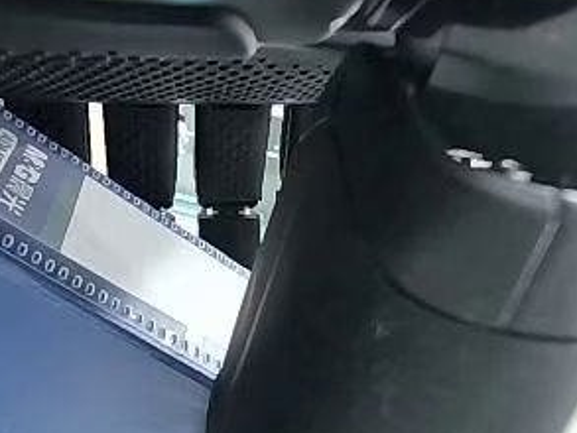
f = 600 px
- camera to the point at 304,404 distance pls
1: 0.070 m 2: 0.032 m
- 1
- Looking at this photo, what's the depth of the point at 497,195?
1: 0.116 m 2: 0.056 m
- 2
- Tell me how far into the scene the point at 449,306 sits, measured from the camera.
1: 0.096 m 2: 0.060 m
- 2
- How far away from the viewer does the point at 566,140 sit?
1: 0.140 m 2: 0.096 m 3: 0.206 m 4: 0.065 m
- 4
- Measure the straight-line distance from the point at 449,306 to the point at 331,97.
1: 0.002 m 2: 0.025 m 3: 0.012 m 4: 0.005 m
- 2
